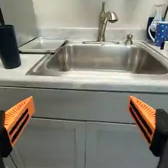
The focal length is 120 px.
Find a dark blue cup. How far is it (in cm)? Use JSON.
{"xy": [5, 47], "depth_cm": 45.5}
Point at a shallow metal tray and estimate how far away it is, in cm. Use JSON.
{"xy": [43, 44], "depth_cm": 76.6}
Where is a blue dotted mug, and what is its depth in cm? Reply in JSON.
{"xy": [163, 32], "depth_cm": 71.3}
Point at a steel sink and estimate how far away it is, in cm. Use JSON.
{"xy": [108, 59], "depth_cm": 82.5}
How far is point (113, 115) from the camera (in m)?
0.474
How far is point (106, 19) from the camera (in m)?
0.703
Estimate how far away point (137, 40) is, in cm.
87.5
